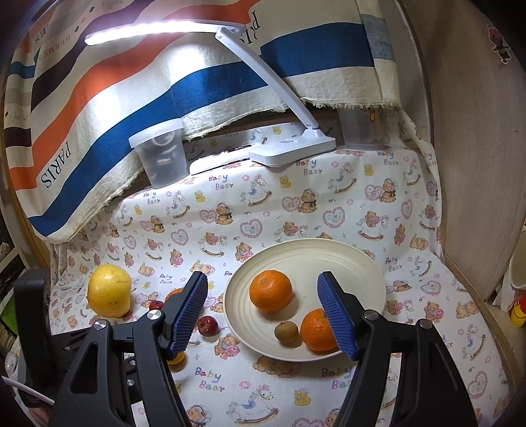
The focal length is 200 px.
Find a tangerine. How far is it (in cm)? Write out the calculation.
Pixel: (271, 288)
Edge pixels: (255, 306), (286, 275)
Apparent span = √((286 - 255)² + (306 - 275)²) = 44 px
True span ≈ 4.9 cm
Depth = focal length × true span / apparent span = 200 × 4.9 / 44 = 22.3 cm
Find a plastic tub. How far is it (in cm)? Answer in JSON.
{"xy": [157, 144], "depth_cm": 27.9}
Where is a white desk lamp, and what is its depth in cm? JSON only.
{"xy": [274, 154], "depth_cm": 25.8}
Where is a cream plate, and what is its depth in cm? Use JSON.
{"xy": [302, 258], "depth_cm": 29.2}
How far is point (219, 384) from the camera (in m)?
0.151
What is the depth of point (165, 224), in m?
0.330
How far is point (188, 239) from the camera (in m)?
0.338
